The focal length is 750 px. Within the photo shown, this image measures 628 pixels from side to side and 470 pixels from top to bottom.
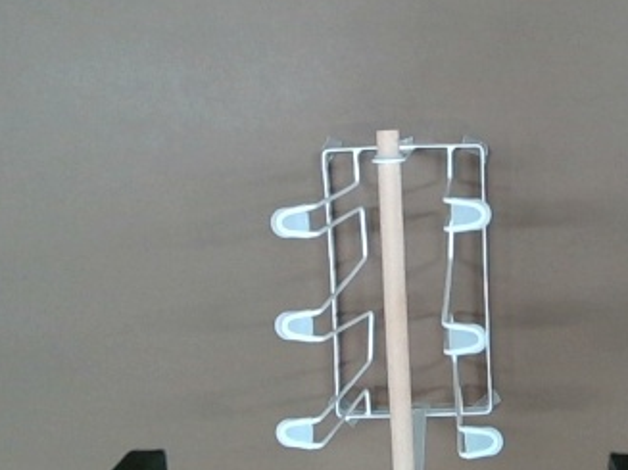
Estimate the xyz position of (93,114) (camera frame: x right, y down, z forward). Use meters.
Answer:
(-0.180, -0.101, 0.649)

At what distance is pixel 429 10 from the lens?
1.928 ft

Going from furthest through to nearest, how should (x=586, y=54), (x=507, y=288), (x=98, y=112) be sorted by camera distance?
1. (x=98, y=112)
2. (x=507, y=288)
3. (x=586, y=54)

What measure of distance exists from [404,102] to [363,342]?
205 millimetres

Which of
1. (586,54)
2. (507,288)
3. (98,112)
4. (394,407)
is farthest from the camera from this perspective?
(98,112)

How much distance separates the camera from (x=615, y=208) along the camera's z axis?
58.3cm

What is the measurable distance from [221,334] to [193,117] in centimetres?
18.5

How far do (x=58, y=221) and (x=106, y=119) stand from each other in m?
0.097

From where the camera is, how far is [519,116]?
0.587 m

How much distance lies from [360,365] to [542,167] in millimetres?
227

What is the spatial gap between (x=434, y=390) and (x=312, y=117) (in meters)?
0.252

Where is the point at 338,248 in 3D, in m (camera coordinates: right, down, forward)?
(0.022, 0.011, 0.628)

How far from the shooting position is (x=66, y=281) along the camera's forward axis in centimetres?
67.5

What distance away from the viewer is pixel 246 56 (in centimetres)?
61.9

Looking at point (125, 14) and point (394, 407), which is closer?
point (394, 407)

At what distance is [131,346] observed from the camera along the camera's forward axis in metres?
0.674

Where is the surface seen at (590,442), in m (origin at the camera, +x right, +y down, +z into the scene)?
(0.237, 0.179, 0.616)

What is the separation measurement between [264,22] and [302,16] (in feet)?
0.104

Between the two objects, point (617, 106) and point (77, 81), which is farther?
point (77, 81)

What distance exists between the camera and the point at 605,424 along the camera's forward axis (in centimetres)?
61.1

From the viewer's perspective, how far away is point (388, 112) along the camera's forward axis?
60.5cm

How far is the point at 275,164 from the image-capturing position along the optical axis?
0.629 meters
